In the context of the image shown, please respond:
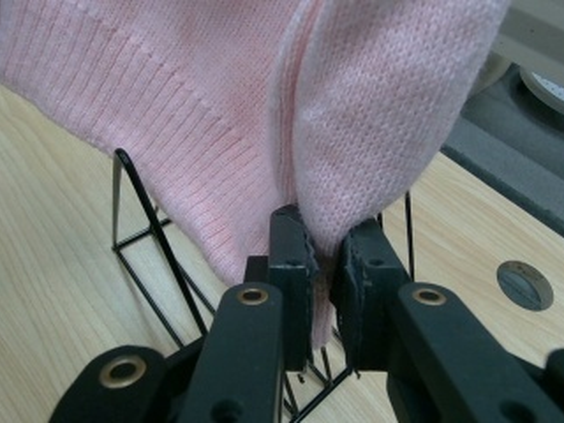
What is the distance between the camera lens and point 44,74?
0.468 ft

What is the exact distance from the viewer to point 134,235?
32.0 centimetres

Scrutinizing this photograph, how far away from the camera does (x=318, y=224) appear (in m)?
0.094

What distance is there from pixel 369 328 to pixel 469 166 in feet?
4.580

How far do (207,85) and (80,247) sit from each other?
8.98 inches

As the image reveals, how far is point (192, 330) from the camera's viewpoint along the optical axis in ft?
0.913

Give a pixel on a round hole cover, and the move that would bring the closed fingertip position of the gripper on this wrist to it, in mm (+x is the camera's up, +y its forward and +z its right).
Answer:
(524, 284), offset (-60, 232, 211)

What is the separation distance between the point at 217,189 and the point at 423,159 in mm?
89

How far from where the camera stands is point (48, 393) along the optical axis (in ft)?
0.800

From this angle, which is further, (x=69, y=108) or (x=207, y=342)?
(x=69, y=108)

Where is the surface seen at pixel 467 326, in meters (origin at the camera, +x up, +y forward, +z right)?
(-0.019, 0.061, 0.030)

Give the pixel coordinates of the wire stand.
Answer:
(161, 238)

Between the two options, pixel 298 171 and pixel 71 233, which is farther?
pixel 71 233

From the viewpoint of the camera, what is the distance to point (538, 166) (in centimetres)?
134.1

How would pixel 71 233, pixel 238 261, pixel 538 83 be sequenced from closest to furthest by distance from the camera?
pixel 238 261 → pixel 71 233 → pixel 538 83

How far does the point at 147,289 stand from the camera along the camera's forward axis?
295 millimetres

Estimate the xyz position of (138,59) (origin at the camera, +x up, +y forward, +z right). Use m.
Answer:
(0.056, 0.140, -0.053)

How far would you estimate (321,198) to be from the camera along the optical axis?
0.301 ft

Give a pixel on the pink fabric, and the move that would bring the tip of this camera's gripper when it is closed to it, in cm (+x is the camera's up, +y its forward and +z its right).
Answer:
[205,97], offset (5.0, 3.4, -3.9)

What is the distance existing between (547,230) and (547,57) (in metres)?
0.996
